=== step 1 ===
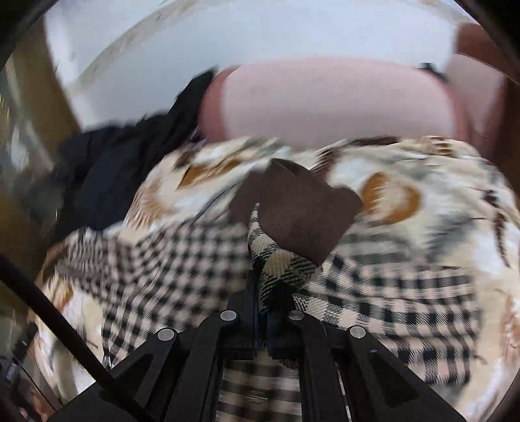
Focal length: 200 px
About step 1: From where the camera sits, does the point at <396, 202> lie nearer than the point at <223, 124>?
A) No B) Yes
B

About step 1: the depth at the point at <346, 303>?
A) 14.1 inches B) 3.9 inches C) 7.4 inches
C

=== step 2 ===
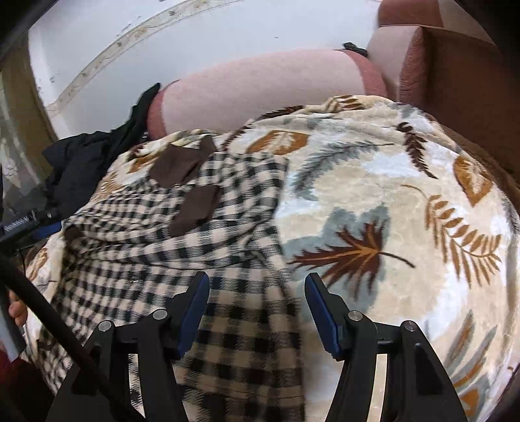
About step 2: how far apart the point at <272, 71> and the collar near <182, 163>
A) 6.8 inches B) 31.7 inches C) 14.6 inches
C

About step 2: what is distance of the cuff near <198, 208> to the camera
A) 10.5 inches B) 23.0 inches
A

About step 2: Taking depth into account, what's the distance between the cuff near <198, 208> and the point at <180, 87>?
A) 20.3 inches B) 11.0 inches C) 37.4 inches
A

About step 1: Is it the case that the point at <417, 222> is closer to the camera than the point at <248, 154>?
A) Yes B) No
A

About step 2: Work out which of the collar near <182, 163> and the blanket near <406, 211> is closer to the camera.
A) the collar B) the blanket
B

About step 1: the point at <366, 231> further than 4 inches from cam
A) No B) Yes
B

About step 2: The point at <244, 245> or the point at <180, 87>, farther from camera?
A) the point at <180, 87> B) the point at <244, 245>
A

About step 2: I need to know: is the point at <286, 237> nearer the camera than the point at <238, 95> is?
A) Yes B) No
A

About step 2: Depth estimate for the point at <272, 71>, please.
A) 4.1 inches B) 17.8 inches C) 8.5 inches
B

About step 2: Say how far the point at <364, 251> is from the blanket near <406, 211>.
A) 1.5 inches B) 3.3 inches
B

